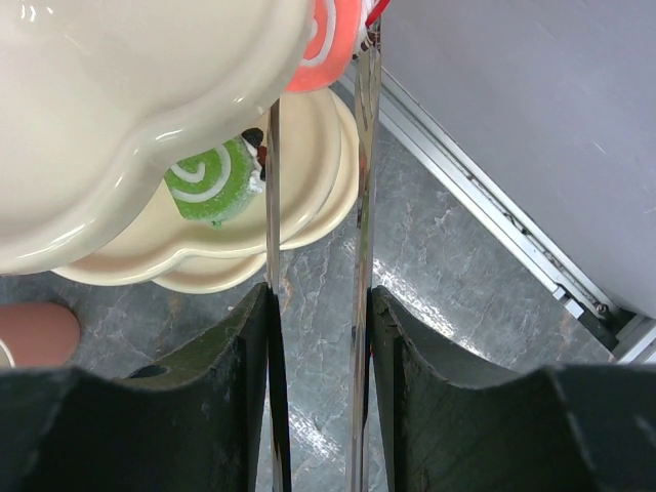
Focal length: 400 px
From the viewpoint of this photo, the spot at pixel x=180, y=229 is 249 mm away.
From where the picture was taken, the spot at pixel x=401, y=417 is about 83 mm away.
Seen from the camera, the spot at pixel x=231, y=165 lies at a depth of 220 mm.
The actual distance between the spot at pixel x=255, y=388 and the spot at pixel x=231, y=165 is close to 148 mm.
